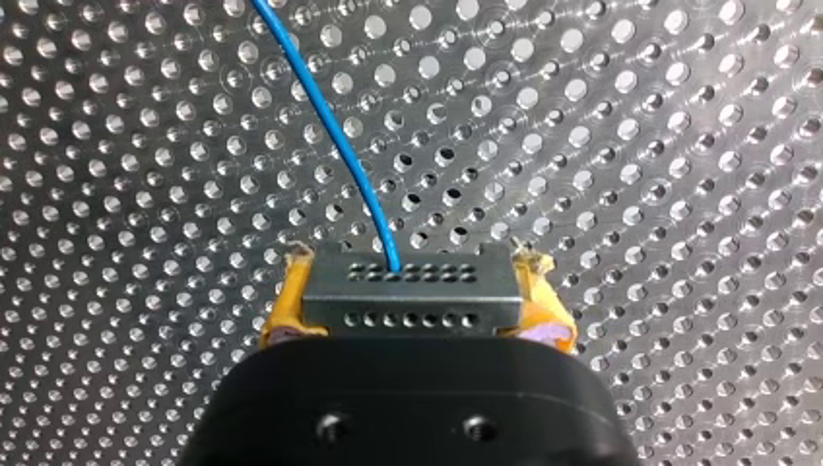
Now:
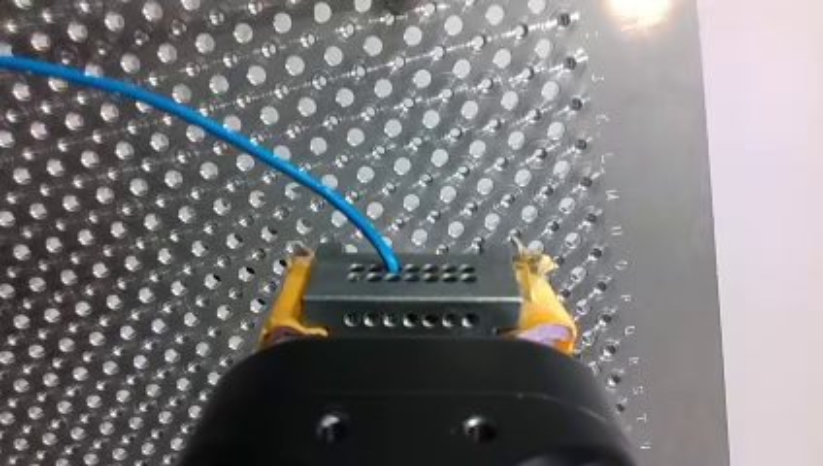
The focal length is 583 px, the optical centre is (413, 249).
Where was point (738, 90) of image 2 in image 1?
out of view
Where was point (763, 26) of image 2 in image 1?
out of view
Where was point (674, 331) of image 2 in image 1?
out of view
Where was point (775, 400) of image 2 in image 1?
out of view
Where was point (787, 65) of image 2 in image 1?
out of view
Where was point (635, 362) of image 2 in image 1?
out of view
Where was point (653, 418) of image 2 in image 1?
out of view
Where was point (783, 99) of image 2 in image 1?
out of view
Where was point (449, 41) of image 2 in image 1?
out of view
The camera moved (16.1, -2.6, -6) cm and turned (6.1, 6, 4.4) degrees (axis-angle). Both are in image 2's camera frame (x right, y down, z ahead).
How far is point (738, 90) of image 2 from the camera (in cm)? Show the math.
Same point in image 1: out of view, so can't triangulate
Estimated depth ≈ 31.0 cm
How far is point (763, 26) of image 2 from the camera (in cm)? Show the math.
Same point in image 1: out of view, so can't triangulate
Estimated depth ≈ 30.3 cm
